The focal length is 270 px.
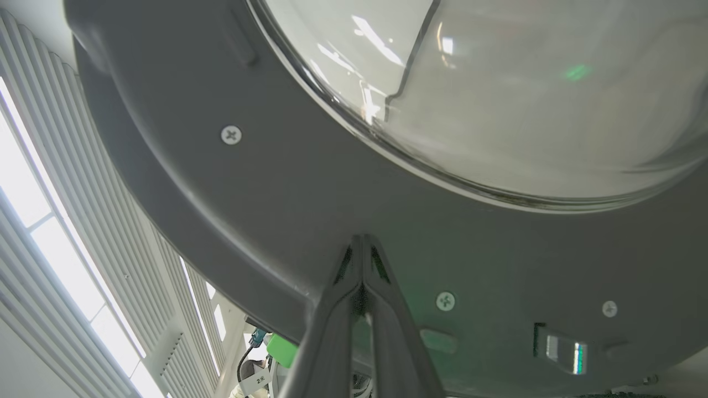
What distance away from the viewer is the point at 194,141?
0.108 meters

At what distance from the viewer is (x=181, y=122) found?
10.8cm

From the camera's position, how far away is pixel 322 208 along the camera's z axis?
11.5 centimetres

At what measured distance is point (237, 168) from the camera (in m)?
0.110

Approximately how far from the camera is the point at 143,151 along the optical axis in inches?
4.22

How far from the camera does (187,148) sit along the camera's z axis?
10.8 cm
